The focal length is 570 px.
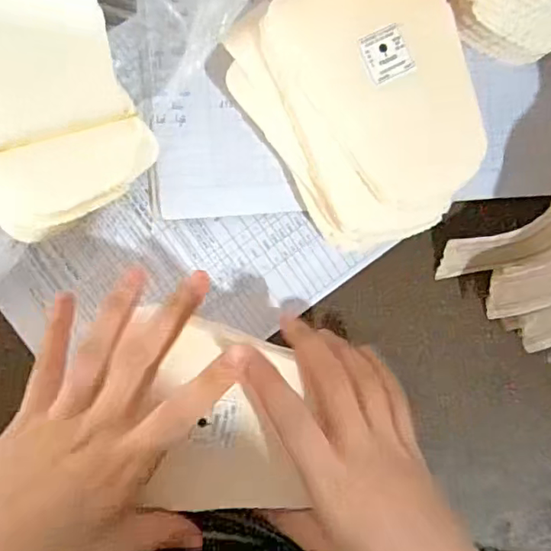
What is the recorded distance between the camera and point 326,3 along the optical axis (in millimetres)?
318

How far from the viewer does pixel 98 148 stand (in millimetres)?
324

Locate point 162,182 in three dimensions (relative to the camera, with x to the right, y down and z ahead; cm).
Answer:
(-6.9, -5.7, 34.9)

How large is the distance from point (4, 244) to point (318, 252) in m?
0.19

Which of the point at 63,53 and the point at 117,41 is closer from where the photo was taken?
the point at 63,53

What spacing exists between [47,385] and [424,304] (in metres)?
0.23

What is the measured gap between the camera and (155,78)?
13.48 inches

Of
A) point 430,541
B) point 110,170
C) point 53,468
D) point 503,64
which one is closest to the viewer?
point 53,468

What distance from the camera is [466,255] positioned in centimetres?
37.1

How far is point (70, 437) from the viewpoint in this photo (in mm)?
269

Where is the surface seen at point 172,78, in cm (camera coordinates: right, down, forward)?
(-6.2, -11.9, 34.2)

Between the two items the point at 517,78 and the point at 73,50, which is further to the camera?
the point at 517,78

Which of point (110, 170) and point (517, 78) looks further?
point (517, 78)

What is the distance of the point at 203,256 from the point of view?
0.36 m

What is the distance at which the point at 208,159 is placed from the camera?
354mm

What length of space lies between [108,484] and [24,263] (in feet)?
0.48

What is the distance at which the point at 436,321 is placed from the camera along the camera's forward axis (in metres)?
0.39

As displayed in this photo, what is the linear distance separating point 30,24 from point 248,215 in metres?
0.16

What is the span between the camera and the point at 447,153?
33.4 cm

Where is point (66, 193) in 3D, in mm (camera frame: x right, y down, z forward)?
(-116, -46, 320)

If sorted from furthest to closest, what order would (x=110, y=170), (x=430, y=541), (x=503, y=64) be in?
1. (x=503, y=64)
2. (x=110, y=170)
3. (x=430, y=541)

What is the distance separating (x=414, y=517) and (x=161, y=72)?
0.940 ft

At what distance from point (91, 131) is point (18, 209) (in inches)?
2.30
